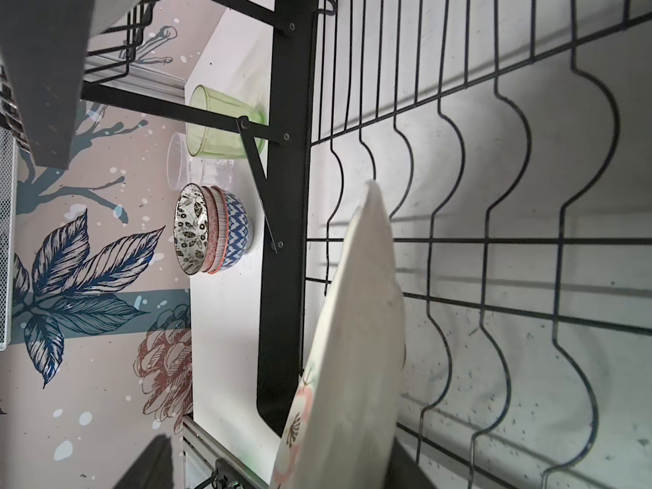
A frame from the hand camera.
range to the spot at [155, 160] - 29.9 in
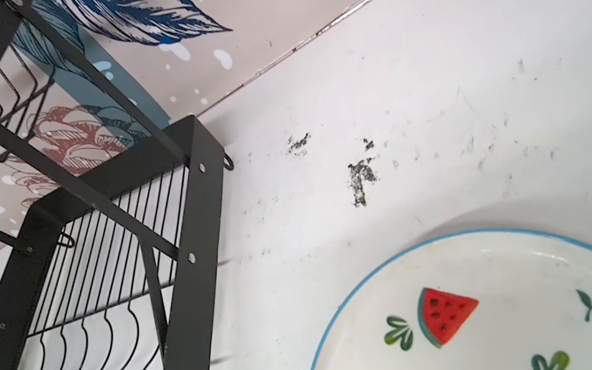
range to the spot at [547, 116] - 12.5 in
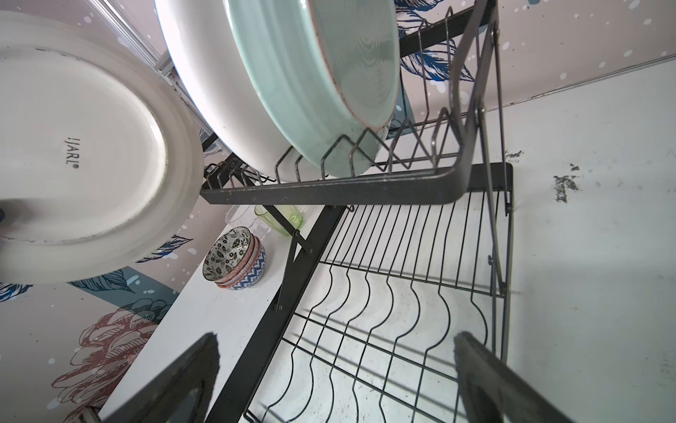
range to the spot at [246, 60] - 4.9 in
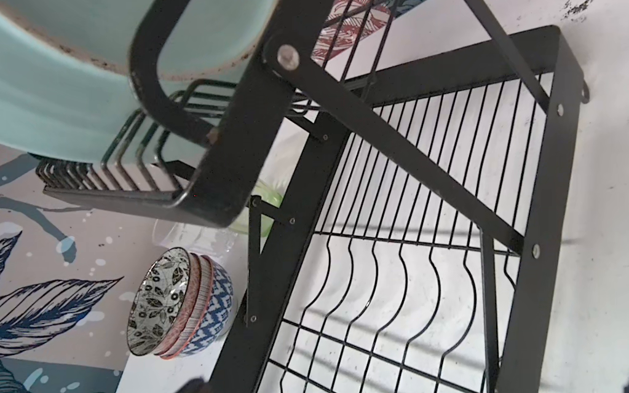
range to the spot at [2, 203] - 32.0 in
